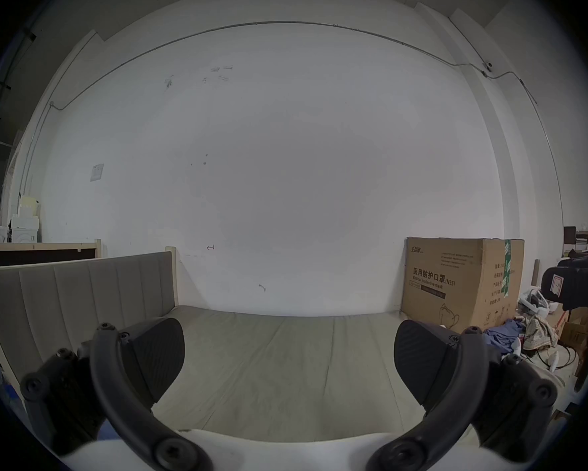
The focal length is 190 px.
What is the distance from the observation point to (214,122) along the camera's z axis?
110.6 cm

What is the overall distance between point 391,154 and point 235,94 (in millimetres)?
1219

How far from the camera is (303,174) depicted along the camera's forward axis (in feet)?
3.66

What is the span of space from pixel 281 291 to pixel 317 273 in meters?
0.24

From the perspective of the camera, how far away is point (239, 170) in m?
1.11

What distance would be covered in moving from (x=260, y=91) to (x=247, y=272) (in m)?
1.29

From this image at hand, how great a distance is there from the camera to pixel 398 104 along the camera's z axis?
112.6 centimetres

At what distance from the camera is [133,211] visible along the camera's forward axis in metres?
1.09

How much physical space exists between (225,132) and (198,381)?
1360 mm

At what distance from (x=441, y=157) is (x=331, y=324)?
1487mm

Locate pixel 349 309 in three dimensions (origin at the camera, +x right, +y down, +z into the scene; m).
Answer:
(0.353, 0.475, 1.115)

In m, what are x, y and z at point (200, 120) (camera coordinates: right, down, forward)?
(-0.681, -0.837, 1.104)

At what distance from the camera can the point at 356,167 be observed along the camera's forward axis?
3.672ft

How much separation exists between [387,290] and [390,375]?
70.6cm

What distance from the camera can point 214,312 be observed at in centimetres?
104.6

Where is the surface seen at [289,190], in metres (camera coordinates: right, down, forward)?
(-0.028, -0.269, 1.114)

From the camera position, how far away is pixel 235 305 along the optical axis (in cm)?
110.4

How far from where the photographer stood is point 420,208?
3.694 ft
